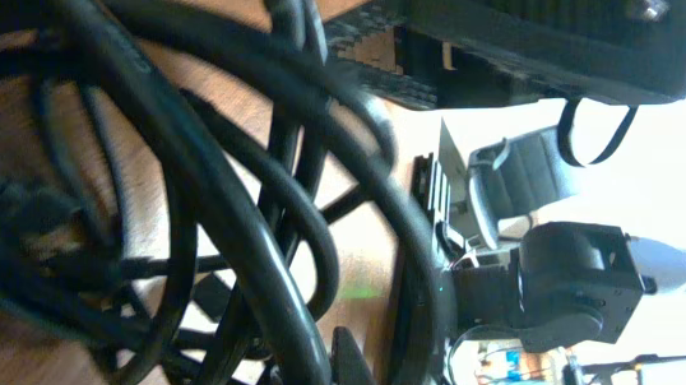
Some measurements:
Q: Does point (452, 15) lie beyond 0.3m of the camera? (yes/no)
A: No.
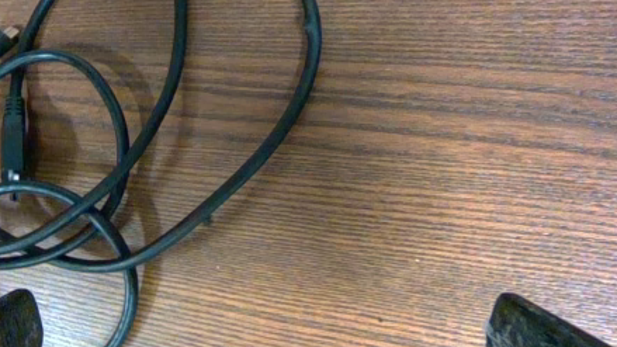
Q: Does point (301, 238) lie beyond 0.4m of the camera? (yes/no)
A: No.
